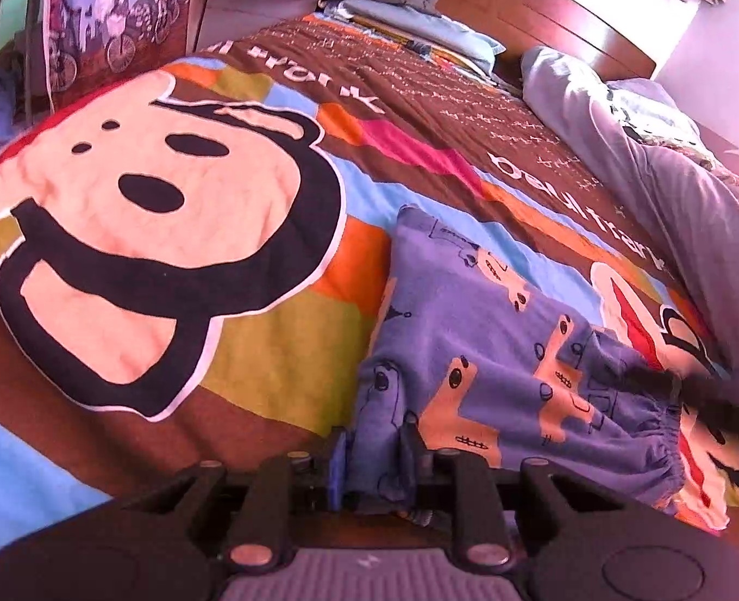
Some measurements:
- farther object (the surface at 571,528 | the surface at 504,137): the surface at 504,137
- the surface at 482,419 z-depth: 6.4 in
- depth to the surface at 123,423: 4.5 in
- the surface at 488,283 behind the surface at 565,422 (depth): 1.6 in
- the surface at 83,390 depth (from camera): 4.5 in
